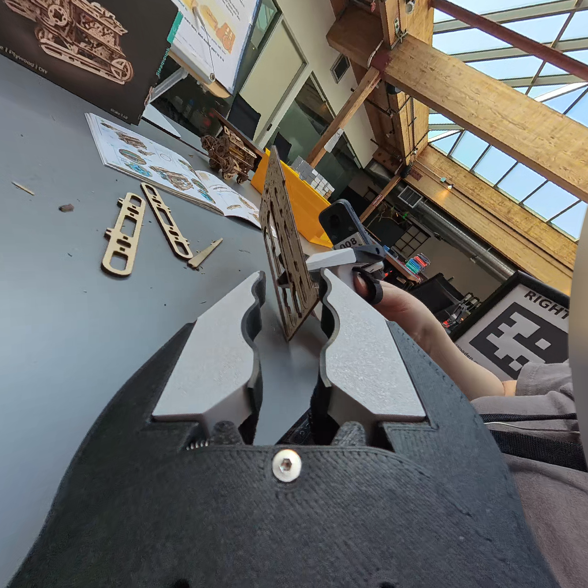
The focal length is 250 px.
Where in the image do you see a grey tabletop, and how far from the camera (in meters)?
(47, 318), 0.117 meters

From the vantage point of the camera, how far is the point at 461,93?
3629 mm

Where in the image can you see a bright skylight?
[525,178]

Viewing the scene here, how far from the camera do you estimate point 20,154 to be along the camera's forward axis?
0.185 m

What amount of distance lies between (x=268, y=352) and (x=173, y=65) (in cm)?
500.4

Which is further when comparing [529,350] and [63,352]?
[529,350]

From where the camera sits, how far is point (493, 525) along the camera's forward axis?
0.045 meters

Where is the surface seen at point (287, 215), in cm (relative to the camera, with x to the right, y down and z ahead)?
(-0.5, -6.1, 19.1)

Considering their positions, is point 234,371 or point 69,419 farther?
point 69,419

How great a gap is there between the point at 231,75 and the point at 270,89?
532.3 cm

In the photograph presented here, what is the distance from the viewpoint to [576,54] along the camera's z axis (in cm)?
424.1

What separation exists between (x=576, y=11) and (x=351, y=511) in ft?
22.590

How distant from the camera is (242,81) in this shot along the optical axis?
13.879 feet

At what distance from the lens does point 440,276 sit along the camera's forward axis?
2147 millimetres

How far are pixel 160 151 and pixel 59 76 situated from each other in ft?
0.443

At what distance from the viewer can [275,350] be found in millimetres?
215

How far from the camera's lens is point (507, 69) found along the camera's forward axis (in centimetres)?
483.7

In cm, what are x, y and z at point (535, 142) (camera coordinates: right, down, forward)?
(321.5, -201.4, 328.1)
